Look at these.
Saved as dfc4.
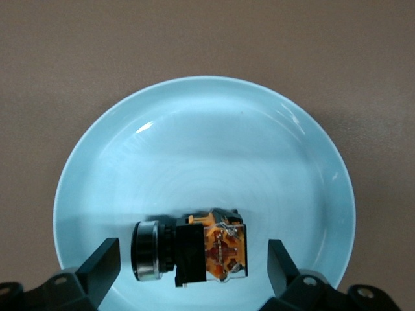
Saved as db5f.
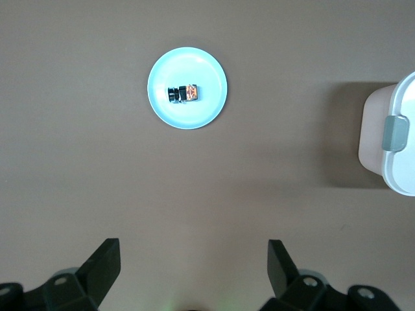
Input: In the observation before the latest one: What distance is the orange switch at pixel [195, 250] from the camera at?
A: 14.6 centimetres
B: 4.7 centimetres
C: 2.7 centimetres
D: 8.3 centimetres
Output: A: 14.6 centimetres
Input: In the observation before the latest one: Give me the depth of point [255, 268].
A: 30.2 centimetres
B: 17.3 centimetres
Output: B: 17.3 centimetres
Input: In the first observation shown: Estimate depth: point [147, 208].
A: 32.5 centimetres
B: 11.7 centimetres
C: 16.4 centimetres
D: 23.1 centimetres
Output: C: 16.4 centimetres
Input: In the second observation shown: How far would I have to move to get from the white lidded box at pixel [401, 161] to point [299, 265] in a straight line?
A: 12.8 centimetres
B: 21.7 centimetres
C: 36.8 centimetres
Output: C: 36.8 centimetres
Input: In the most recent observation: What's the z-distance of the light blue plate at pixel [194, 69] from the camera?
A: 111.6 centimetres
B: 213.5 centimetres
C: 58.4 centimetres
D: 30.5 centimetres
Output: C: 58.4 centimetres
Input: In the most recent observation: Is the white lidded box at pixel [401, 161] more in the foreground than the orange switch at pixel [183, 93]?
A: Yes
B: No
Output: A: Yes
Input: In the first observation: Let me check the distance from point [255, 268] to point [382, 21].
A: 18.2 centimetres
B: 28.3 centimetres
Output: A: 18.2 centimetres
